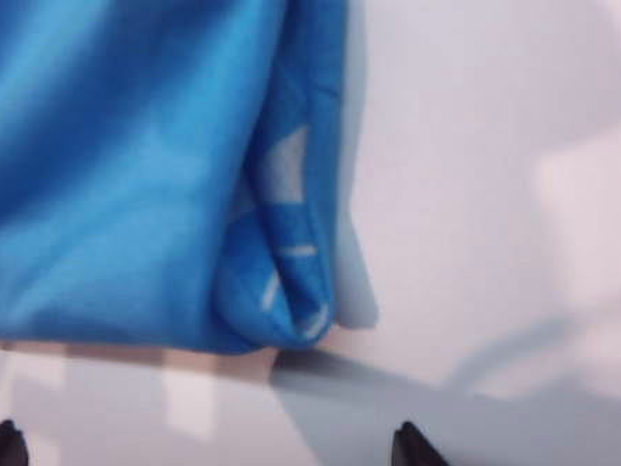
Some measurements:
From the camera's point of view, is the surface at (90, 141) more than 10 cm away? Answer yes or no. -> Yes
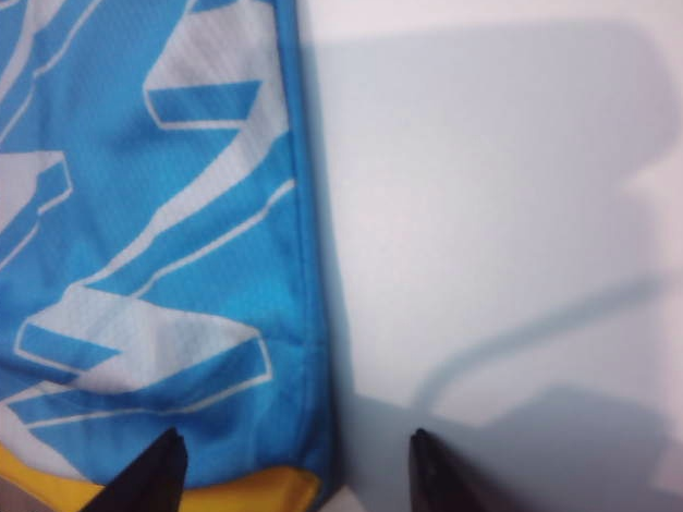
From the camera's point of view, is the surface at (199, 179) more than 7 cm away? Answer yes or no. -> Yes
